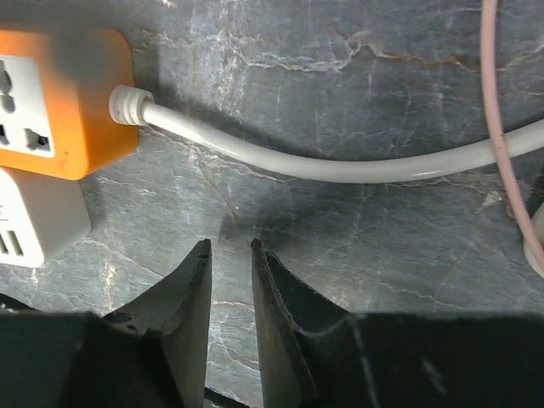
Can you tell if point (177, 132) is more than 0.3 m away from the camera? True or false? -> false
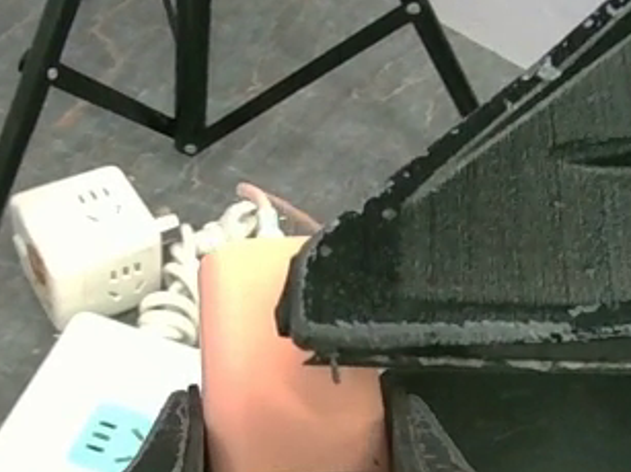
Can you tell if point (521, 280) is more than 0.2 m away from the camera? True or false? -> false
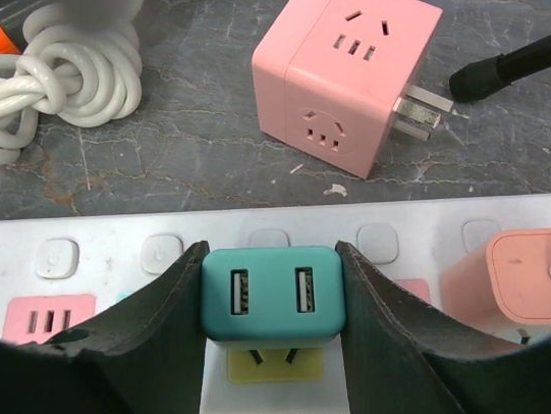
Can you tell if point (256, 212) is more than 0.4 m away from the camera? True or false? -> false
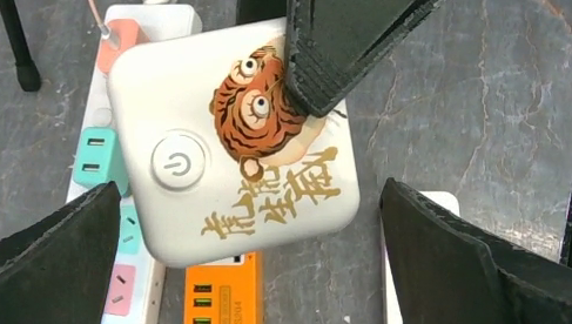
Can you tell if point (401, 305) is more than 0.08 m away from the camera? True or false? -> true
